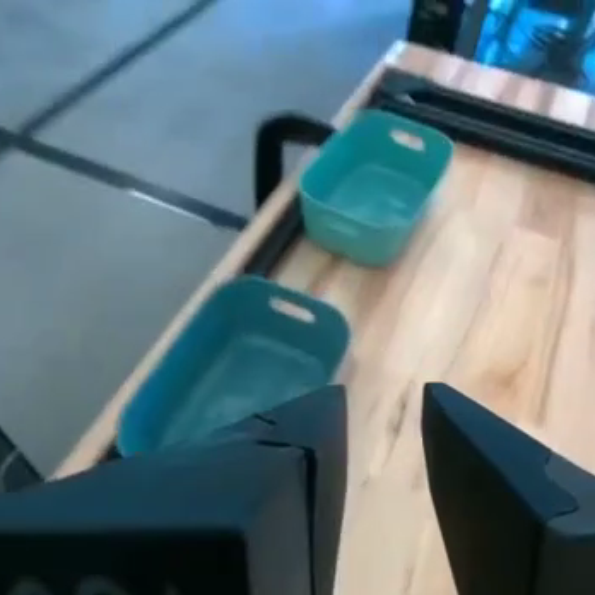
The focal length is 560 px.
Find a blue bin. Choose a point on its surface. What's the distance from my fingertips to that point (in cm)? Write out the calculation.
Where the fingertips would meet: at (383, 410), depth ≈ 11.0 cm
Blue bin: at (255, 353), depth ≈ 42.6 cm
Forward = object depth - fingertip depth = 42.6 - 11.0 = 31.6 cm
Right of the fingertips ≈ -6.9 cm
Down from the fingertips ≈ 1.1 cm
Straight-line distance = sqrt(forward^2 + right^2 + down^2) = sqrt(31.6^2 + (-6.9)^2 + 1.1^2) = 32.4 cm
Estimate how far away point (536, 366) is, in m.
0.45
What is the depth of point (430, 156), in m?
0.54
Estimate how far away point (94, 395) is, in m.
1.32
